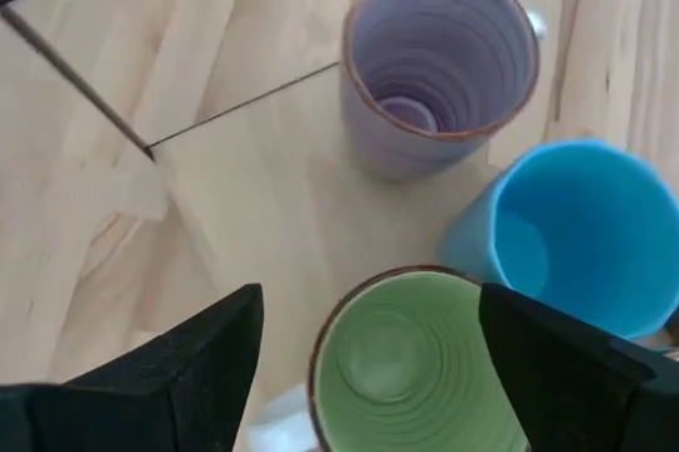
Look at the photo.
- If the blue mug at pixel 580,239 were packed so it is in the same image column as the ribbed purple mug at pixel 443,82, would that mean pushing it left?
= yes
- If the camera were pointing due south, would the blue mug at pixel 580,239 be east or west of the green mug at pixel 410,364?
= west
